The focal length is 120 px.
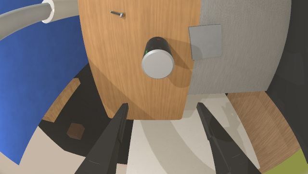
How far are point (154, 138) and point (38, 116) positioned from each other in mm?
616

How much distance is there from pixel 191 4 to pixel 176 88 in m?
0.276

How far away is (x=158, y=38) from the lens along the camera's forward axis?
0.926 feet

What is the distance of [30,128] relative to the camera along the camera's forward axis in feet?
0.830

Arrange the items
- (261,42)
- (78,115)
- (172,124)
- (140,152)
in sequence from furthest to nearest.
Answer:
(78,115)
(172,124)
(140,152)
(261,42)

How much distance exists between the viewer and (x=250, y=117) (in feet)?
3.267

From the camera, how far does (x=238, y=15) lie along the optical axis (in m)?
0.241

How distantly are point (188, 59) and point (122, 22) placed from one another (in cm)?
22.6

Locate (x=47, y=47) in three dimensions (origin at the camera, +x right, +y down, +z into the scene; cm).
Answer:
(-50.1, -18.3, 35.8)

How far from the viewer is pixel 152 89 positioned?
415 mm

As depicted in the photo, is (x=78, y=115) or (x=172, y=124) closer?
(x=172, y=124)

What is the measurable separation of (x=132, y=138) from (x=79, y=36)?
0.732 metres

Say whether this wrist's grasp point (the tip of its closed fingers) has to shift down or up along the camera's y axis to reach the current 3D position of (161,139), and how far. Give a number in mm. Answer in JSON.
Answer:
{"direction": "down", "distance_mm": 283}

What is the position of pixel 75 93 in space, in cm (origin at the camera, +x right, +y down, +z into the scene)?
(-125.6, 10.4, 157.7)

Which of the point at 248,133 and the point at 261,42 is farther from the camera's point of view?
the point at 248,133

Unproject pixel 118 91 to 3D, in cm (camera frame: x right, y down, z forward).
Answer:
(-13.3, 1.9, 42.5)

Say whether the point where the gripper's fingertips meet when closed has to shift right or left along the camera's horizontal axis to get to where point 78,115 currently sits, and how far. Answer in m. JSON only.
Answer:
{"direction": "left", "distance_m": 1.496}

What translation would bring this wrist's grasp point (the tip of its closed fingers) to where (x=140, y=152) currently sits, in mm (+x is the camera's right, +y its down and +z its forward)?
(-81, 332, 449)

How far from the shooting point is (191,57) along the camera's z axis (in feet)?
1.107

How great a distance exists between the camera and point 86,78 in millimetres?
1406

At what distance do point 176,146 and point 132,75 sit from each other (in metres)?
0.457

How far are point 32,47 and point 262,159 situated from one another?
6.189 ft

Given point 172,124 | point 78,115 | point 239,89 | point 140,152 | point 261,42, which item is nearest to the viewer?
point 261,42

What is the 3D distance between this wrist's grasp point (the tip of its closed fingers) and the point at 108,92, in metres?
0.368

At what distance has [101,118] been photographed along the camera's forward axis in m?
1.917

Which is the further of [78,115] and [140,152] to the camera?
[78,115]

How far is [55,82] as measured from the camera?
43.5cm
